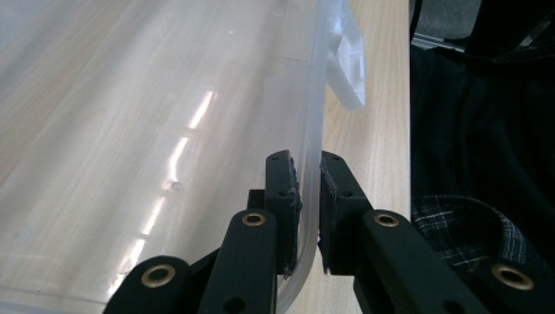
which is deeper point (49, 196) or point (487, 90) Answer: Point (487, 90).
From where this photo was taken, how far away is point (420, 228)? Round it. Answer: 24 centimeters.
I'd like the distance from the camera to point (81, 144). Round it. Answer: 20 centimeters.
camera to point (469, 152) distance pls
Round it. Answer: 28 centimeters.
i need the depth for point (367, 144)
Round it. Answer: 23 centimeters.
